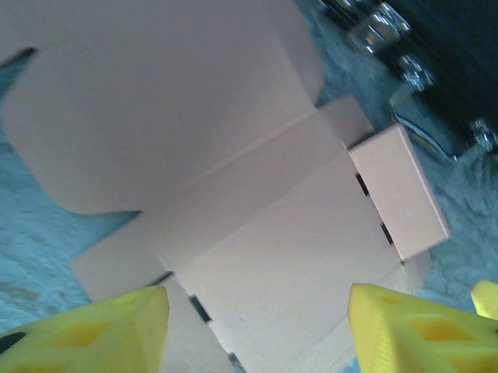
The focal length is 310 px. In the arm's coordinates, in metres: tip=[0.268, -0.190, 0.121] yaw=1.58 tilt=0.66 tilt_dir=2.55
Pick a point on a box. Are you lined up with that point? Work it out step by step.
Box: pixel (170, 110)
Where the gripper would land if lowered straight down: (188, 256)
Offset right in the picture ≈ -0.014 m
Offset up in the picture ≈ 0.092 m
Picture right, in the arm's axes = (cos(yaw), sin(yaw)) = (cos(1.58), sin(1.58)) = (-0.009, 1.000)
Picture up, in the arm's axes = (-sin(yaw), cos(yaw)) = (-1.000, -0.009)
Move = offset right · picture right + offset up · picture up = -0.014 · (-0.009, 1.000) + 0.092 · (-1.000, -0.009) = (-0.092, -0.015) m
Goal = tip + move = (0.268, -0.190) + (-0.092, -0.015) = (0.176, -0.205) m
Length of the move = √((-0.092)² + (-0.015)²) = 0.093 m
Lined up (within 0.02 m)? 0.093 ≥ 0.02, so no
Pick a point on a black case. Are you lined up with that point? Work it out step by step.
Black case: pixel (452, 36)
Where the gripper would land if lowered straight down: (188, 256)
Offset right in the picture ≈ 0.167 m
Offset up in the picture ≈ 0.148 m
Picture right, in the arm's axes = (cos(yaw), sin(yaw)) = (cos(1.58), sin(1.58)) = (-0.009, 1.000)
Picture up, in the arm's axes = (-sin(yaw), cos(yaw)) = (-1.000, -0.009)
Move = offset right · picture right + offset up · picture up = 0.167 · (-0.009, 1.000) + 0.148 · (-1.000, -0.009) = (-0.150, 0.166) m
Goal = tip + move = (0.268, -0.190) + (-0.150, 0.166) = (0.118, -0.024) m
Length of the move = √((-0.150)² + 0.166²) = 0.224 m
Lined up (within 0.02 m)? 0.224 ≥ 0.02, so no
